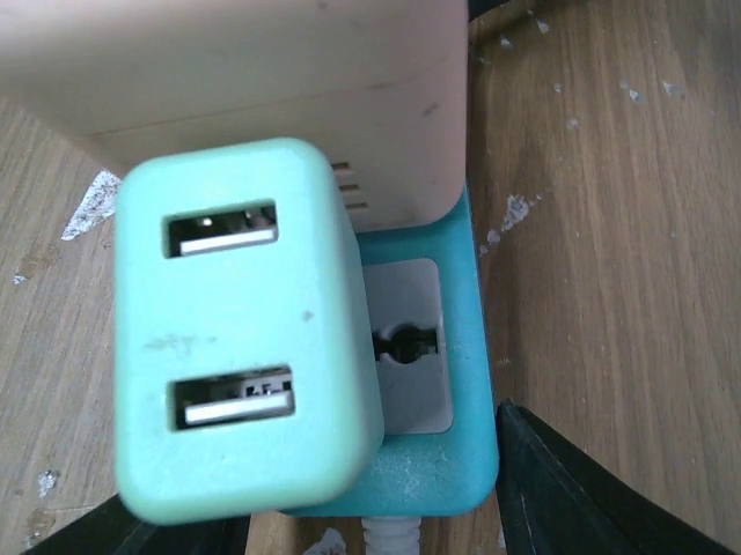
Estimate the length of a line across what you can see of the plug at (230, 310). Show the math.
Actual size ≈ 4.1 cm
Edge pixels: (209, 150), (258, 511)
Size in the image = √((258 − 209)² + (511 − 150)²) = 364 px
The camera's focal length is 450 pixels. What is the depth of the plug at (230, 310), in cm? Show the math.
Depth = focal length × actual size / size in the image = 450 × 4.1 / 364 = 5.1 cm
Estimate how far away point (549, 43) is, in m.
0.17
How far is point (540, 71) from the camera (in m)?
0.16
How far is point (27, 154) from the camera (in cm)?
13.6
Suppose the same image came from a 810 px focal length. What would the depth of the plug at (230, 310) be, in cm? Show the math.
Depth = focal length × actual size / size in the image = 810 × 4.1 / 364 = 9.1 cm
